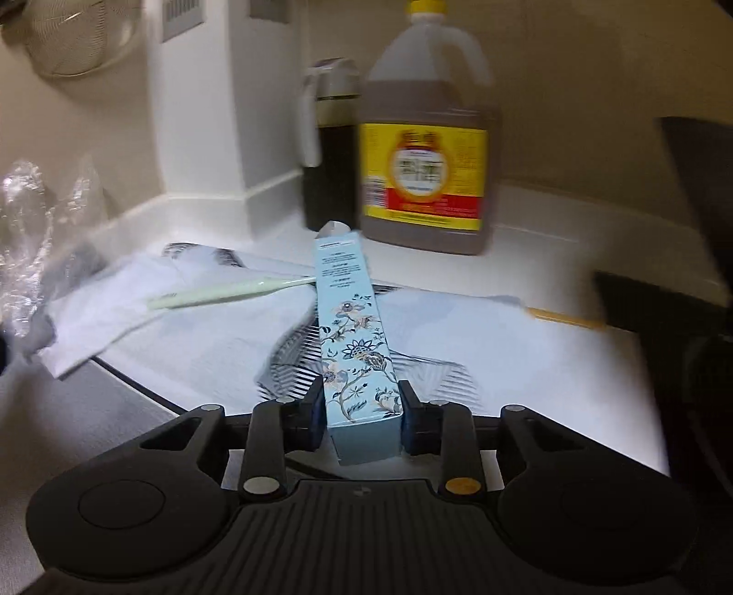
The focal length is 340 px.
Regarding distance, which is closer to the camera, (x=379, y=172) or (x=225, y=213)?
(x=379, y=172)

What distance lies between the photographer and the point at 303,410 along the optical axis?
9.9 cm

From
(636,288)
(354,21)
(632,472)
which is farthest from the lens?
(354,21)

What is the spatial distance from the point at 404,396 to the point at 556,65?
15.57 inches

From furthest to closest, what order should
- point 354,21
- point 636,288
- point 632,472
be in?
point 354,21 → point 636,288 → point 632,472

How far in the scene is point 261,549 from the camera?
42mm

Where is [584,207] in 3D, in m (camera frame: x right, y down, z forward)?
(0.260, -0.117, 0.335)

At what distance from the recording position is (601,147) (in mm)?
300

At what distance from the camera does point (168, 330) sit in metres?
0.225

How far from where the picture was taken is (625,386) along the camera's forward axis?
14.6 cm

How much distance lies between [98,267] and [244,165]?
206 millimetres

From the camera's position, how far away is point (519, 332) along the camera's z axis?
18.7cm

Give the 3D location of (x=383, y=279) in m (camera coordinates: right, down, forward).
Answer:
(0.016, -0.023, 0.299)

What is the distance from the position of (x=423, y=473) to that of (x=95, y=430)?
0.592 feet

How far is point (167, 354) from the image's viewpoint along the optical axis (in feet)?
0.660

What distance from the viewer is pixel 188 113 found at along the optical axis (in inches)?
12.33

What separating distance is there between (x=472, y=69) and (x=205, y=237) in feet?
1.135

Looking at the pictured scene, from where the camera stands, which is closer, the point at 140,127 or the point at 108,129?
the point at 108,129

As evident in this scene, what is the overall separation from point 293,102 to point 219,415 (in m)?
0.414

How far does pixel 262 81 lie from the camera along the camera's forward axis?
0.318 m

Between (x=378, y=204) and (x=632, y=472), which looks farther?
(x=378, y=204)

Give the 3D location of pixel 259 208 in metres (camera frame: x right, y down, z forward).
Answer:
(-0.120, -0.110, 0.368)

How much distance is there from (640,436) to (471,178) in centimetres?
24.5
